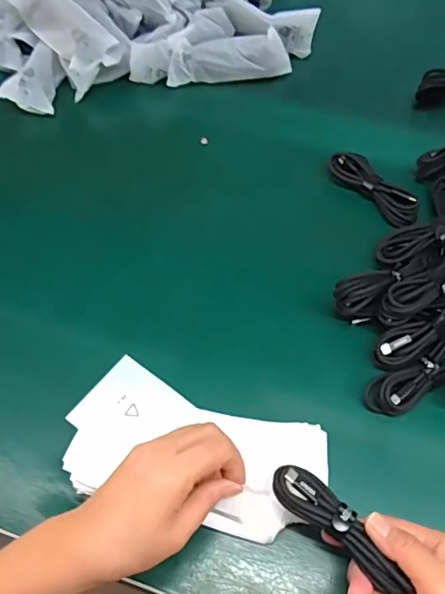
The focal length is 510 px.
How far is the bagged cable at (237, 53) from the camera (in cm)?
59.8
